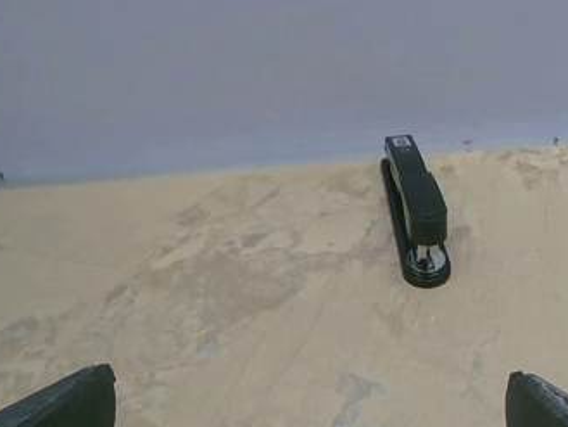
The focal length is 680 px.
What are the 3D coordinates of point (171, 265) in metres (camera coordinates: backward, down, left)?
(-0.545, 0.042, 0.088)

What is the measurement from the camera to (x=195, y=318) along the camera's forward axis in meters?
0.50

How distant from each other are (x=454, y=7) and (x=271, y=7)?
0.15 meters

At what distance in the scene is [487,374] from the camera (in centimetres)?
42.6

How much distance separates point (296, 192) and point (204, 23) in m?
0.16

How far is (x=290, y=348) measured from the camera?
46.4 cm

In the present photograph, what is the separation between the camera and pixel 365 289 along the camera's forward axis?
497mm

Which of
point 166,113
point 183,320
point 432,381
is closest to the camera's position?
point 432,381

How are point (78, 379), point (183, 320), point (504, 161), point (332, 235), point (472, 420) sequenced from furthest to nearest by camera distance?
point (504, 161) > point (332, 235) > point (183, 320) > point (472, 420) > point (78, 379)

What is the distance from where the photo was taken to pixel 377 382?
1.420ft

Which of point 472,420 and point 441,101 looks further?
point 441,101

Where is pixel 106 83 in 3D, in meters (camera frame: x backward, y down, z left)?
(-0.624, -0.113, 0.155)

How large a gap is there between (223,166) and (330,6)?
0.17 m

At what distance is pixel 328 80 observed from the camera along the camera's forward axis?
2.002 feet

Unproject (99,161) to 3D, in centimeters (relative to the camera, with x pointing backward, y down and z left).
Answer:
(-66.7, -4.8, 17.4)

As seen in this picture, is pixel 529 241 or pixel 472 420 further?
pixel 529 241

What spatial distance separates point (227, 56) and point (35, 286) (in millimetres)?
248

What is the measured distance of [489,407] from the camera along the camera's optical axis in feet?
1.33

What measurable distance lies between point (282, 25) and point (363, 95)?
0.10 metres

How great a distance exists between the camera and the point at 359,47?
59.0cm

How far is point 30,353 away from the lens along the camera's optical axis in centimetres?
49.3

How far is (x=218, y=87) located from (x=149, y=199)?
117mm
